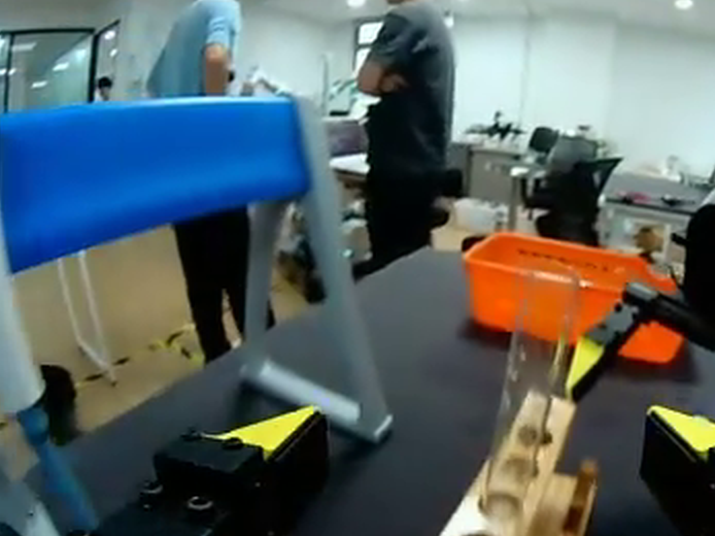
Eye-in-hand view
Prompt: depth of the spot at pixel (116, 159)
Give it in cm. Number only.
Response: 19.0

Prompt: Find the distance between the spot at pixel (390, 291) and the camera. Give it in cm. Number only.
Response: 64.3

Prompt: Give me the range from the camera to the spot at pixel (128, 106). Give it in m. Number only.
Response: 0.193

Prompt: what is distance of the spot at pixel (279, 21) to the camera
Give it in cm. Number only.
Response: 501.3

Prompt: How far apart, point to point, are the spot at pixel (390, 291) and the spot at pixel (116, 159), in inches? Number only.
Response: 19.4

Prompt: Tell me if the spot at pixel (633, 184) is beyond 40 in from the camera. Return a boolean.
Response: True

